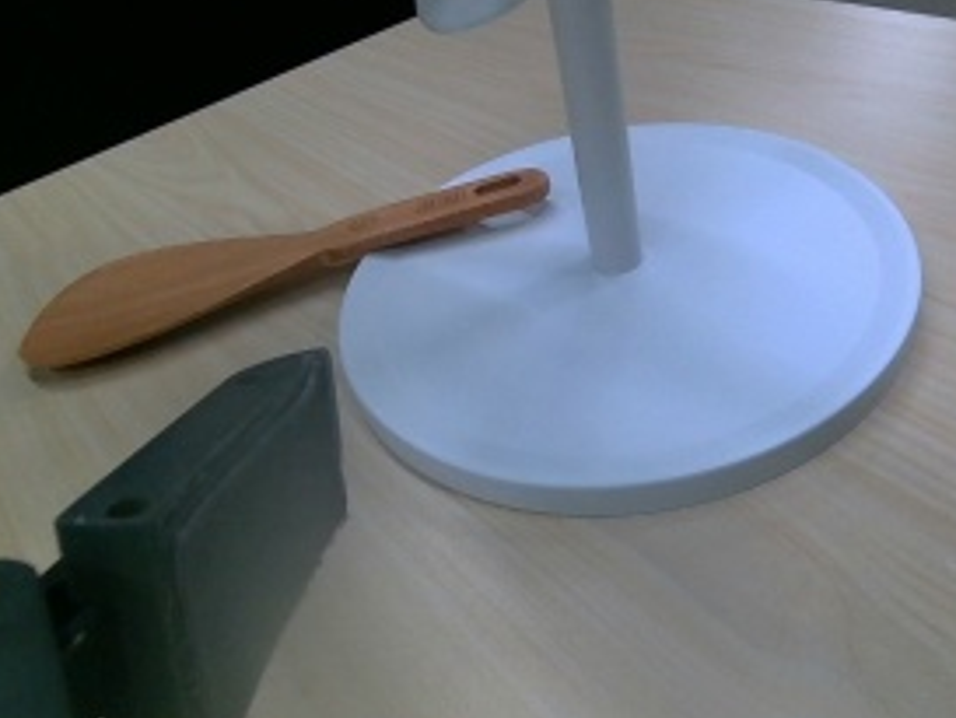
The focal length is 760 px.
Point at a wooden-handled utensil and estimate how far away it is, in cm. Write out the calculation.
Location: (148, 292)
Edge pixels: (25, 338), (468, 182)
Span in the image = sqrt((468 - 25)^2 + (338 - 182)^2) = 470 px
Real span: about 18.9 cm
Depth = focal length * real span / span in the image = 760 * 18.9 / 470 = 30.6 cm
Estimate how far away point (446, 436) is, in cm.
22.7
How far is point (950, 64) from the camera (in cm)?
38.7
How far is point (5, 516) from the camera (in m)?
0.24
